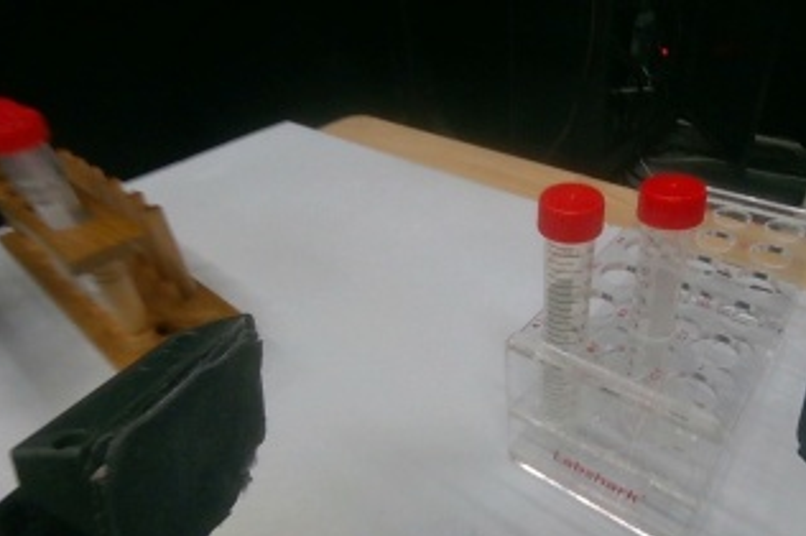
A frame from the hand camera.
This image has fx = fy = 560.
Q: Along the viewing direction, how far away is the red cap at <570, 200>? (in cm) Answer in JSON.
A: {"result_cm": 17.1}
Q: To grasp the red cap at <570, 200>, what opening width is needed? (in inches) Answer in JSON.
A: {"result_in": 0.8}
